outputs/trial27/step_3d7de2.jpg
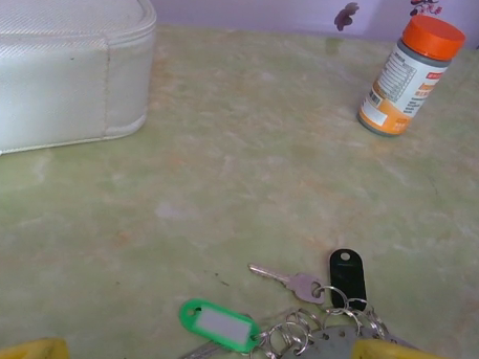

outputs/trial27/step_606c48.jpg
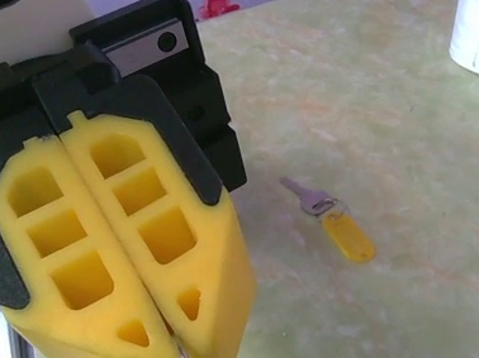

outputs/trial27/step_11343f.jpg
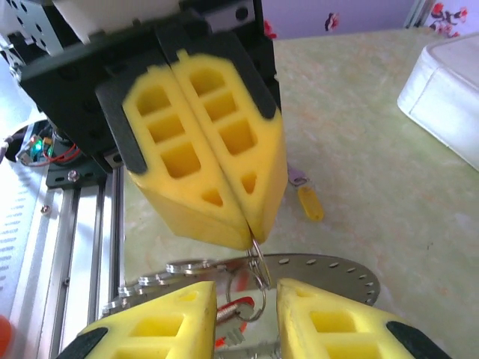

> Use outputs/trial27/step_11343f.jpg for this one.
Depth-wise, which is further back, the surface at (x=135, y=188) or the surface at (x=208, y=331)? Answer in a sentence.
The surface at (x=135, y=188) is further.
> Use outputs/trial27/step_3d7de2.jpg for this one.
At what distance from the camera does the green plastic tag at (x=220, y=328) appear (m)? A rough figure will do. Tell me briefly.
0.24 metres.
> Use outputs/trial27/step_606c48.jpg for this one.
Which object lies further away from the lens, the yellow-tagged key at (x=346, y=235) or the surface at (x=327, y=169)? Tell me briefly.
The surface at (x=327, y=169), by depth.
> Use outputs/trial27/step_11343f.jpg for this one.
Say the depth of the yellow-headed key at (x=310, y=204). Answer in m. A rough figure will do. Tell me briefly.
Estimated at 0.36 metres.
